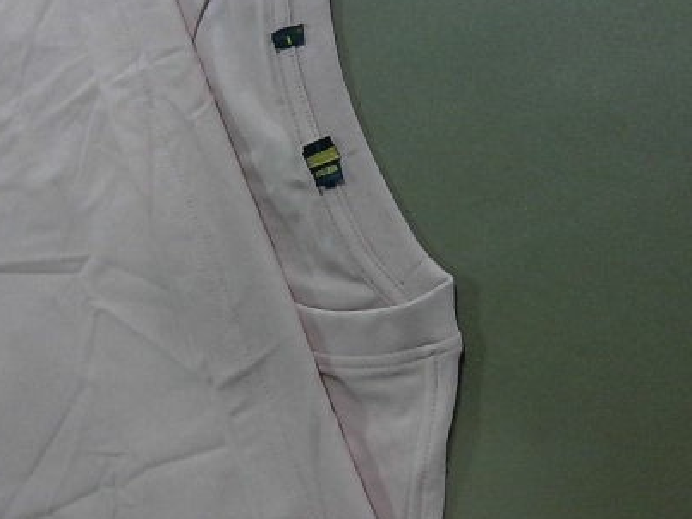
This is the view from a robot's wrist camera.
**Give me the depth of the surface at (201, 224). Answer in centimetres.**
~30.8 cm

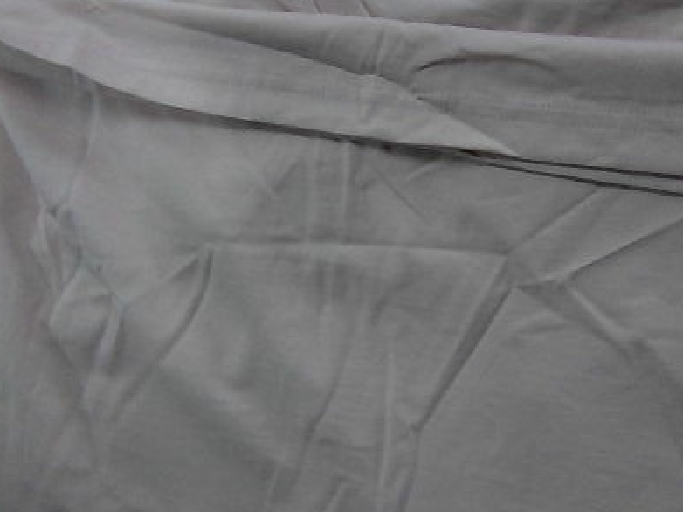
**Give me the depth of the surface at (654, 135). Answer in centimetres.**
~26.2 cm

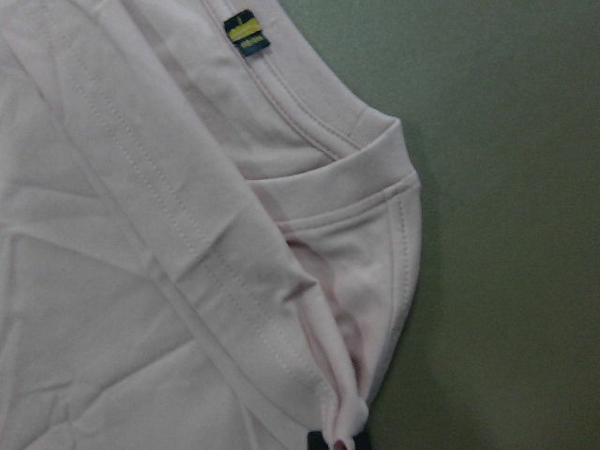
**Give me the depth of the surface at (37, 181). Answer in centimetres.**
~16.6 cm

